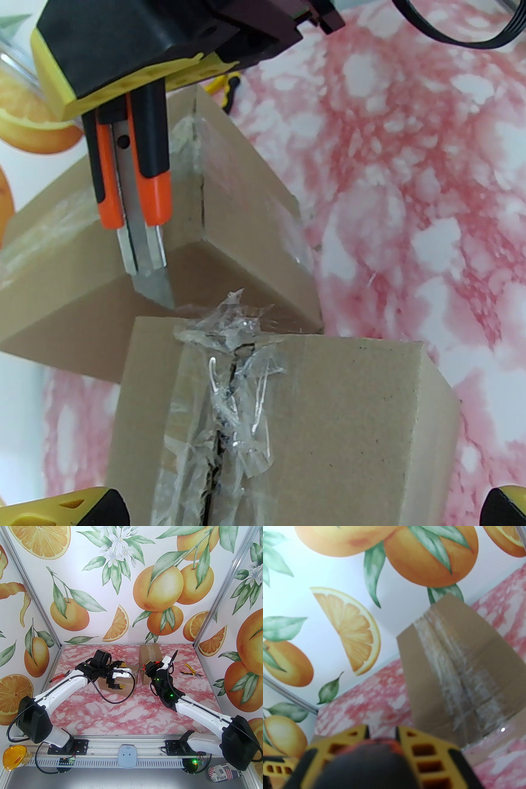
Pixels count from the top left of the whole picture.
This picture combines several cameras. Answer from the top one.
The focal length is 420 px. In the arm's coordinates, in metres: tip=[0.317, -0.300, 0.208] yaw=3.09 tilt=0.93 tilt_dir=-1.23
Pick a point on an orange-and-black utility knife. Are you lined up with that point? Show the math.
Orange-and-black utility knife: pixel (138, 183)
Going straight down, the gripper lands at: (415, 473)
Gap right in the image ≈ -0.049 m
Gap up in the image ≈ 0.102 m
Image right, in the arm's axes = (cos(yaw), sin(yaw)) = (cos(3.09), sin(3.09)) = (-0.999, 0.052)
Image up, in the arm's axes = (-sin(yaw), cos(yaw)) = (-0.052, -0.999)
Move = gap right * image right + gap up * image up = -0.049 * (-0.999, 0.052) + 0.102 * (-0.052, -0.999) = (0.044, -0.104) m
Target = tip + move = (0.317, -0.300) + (0.044, -0.104) = (0.361, -0.404) m
Distance to move = sqrt(0.044^2 + (-0.104)^2) = 0.113 m
Lined up (within 0.02 m)? 0.113 >= 0.02, so no
